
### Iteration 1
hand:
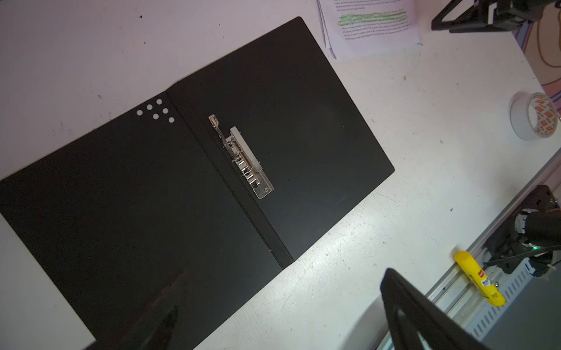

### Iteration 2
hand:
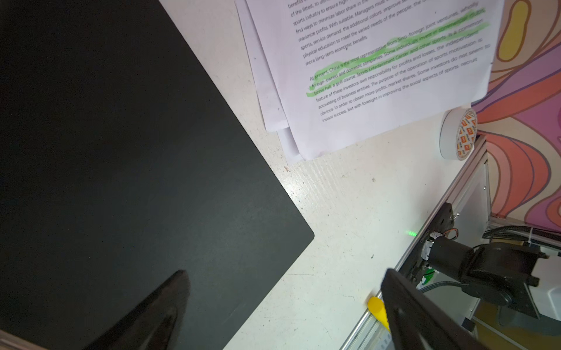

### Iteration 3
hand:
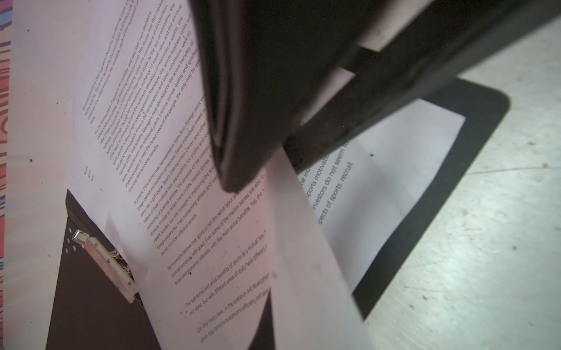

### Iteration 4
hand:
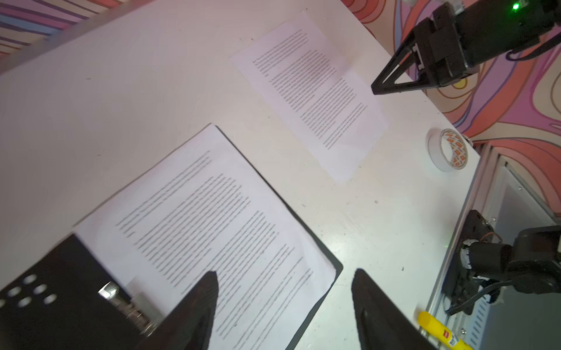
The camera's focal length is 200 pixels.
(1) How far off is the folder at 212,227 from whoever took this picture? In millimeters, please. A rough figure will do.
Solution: ~280 millimetres
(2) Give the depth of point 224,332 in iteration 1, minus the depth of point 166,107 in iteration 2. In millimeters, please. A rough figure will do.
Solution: 132 millimetres
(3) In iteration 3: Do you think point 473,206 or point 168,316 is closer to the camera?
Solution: point 473,206
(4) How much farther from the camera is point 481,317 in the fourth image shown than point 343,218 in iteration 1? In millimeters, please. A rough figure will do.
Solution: 59 millimetres
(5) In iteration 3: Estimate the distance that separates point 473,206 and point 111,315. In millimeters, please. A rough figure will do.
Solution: ~328 millimetres
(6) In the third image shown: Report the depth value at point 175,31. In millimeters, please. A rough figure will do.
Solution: ~144 millimetres
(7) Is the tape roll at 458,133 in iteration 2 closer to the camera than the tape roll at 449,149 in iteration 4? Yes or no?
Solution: yes
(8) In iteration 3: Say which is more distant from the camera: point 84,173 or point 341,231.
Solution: point 84,173
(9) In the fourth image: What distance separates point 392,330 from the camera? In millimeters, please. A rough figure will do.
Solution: ~62 millimetres
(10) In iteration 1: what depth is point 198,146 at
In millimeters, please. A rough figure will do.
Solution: ~291 millimetres
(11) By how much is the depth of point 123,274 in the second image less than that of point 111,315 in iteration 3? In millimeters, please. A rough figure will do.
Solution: 65 millimetres
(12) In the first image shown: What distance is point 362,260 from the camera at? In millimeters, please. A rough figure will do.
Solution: ~329 millimetres
